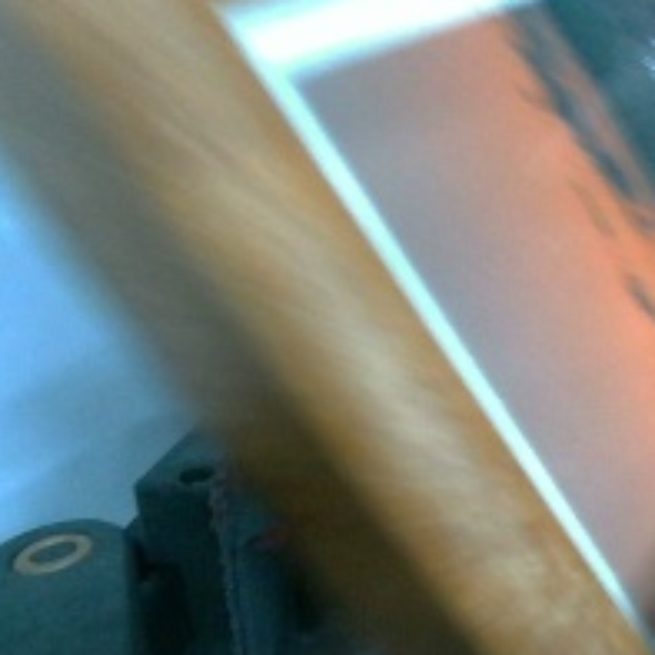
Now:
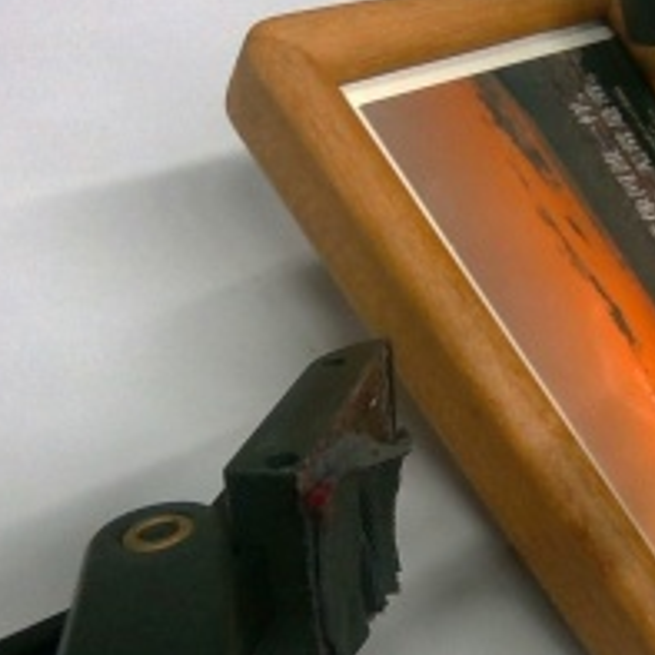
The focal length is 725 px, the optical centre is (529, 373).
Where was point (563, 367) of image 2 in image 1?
out of view
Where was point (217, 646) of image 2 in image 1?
on the gripper
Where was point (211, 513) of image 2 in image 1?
on the gripper
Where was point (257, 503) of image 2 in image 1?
on the gripper
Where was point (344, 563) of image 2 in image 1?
on the gripper
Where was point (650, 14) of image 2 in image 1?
moved
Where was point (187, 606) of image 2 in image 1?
on the gripper
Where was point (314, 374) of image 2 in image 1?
on the gripper
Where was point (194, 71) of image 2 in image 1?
out of view
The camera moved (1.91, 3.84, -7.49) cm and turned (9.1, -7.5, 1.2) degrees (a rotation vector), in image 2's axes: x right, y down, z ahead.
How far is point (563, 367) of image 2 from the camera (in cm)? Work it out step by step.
Same point in image 1: out of view, so can't triangulate
Depth by eye ≈ 14.7 cm
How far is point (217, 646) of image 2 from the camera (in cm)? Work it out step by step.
Same point in image 1: it moves with the camera, so can't triangulate
Depth by eye ≈ 5.5 cm
